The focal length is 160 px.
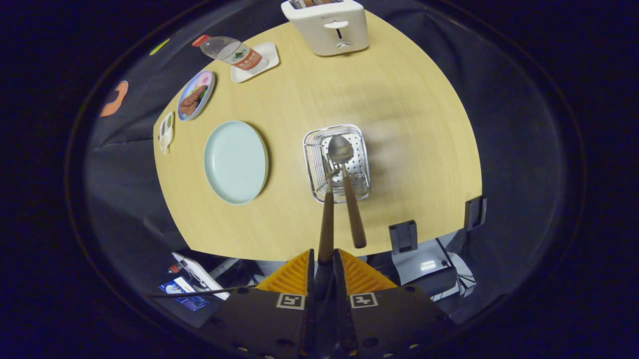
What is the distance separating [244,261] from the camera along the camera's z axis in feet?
4.12

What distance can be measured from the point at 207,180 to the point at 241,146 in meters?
0.14

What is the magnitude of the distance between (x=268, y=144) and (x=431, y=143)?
0.32 metres

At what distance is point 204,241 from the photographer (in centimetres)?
45.4

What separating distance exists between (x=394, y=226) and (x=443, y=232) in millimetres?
131

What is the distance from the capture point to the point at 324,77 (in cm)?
25.4

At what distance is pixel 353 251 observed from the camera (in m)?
0.31

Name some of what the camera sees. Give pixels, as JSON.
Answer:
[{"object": "fork", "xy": [327, 219]}]

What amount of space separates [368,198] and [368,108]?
0.621 feet

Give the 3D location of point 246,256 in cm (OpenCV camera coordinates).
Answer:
(-23.9, 26.3, 40.5)

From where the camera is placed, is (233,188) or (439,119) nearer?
(439,119)

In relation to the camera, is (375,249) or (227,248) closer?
(375,249)

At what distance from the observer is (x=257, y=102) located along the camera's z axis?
0.29m

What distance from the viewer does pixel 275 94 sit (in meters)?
0.28

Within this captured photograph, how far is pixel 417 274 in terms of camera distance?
0.94 m

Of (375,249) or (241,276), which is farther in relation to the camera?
(241,276)

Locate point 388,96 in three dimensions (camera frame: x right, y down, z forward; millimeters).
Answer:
(119, -183, 240)

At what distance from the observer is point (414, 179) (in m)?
0.26
